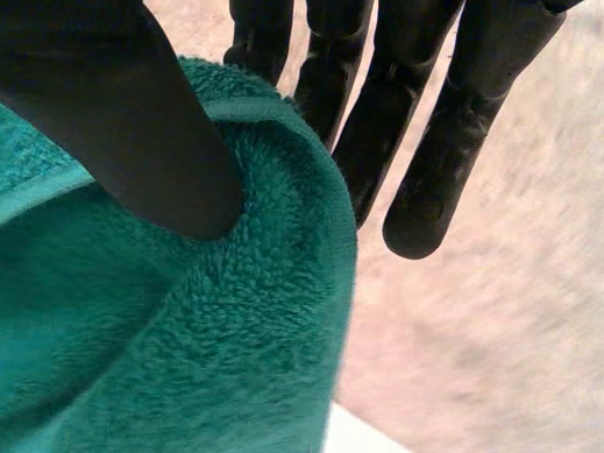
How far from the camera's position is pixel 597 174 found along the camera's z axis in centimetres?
54.2

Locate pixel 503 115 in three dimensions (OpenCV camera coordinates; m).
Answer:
(0.239, -0.131, 0.567)

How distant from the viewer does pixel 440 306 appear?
1.953ft

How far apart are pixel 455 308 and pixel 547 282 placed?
0.355 ft

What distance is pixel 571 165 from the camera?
1.800 ft

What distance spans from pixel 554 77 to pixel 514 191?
0.135 metres

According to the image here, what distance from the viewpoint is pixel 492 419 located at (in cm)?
58.2

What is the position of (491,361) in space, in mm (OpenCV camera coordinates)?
(236, 169, 581)

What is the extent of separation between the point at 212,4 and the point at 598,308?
2.108ft

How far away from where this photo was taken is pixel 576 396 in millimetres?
556

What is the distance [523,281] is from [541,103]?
210mm

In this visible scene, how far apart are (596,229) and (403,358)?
273mm

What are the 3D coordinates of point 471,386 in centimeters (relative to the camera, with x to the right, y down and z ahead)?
(21.5, 20.3, 58.8)

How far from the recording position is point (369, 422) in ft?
2.050

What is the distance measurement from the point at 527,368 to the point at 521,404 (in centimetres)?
4.7

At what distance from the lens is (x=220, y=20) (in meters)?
0.666

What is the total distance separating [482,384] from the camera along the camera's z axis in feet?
1.917

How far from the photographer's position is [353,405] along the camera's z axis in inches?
24.82
